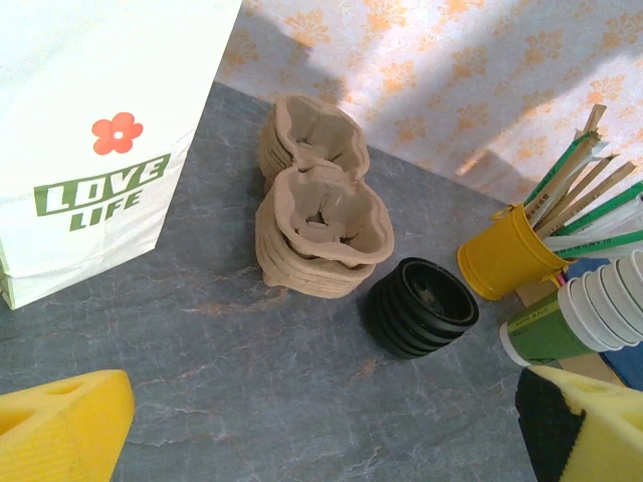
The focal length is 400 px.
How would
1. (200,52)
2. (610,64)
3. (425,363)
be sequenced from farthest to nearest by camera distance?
(610,64)
(425,363)
(200,52)

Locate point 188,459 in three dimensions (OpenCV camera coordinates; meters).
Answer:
(-0.091, 0.154, 0.277)

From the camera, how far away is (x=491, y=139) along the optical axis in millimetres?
645

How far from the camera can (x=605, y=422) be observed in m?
0.07

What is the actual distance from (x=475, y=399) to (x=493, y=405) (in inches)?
1.07

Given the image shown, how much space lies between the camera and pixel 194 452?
0.922ft

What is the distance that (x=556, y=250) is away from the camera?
0.49 metres

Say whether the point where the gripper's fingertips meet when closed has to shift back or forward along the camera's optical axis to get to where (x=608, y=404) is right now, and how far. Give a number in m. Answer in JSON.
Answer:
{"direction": "back", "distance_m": 0.024}

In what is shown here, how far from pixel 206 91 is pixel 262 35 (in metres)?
0.33

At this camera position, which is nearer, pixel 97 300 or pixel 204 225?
pixel 97 300

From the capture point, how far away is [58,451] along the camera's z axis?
7.1cm

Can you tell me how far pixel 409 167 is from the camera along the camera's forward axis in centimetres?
62.7

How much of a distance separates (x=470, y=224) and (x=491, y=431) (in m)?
0.32

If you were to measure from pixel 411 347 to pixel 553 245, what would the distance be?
10.39 inches

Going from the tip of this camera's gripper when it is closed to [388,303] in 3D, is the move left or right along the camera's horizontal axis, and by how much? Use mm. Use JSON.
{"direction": "right", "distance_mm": 67}

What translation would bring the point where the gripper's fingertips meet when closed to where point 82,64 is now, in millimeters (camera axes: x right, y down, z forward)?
(-92, -103, 58)

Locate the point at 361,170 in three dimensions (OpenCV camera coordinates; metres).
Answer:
(0.045, -0.073, 0.401)

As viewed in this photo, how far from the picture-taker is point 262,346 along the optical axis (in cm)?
34.9

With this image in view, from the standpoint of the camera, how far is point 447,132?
63.0 cm

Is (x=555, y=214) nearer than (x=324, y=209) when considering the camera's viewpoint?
No

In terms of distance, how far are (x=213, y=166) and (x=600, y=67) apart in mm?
547

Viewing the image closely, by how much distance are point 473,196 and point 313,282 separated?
461 millimetres

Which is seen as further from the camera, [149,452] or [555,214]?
[555,214]

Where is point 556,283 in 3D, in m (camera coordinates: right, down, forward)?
(0.331, 0.058, 0.541)

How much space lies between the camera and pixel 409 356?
1.301 feet

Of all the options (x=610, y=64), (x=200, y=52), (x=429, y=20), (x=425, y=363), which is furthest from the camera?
(x=610, y=64)

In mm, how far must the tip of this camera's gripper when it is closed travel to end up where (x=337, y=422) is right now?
282
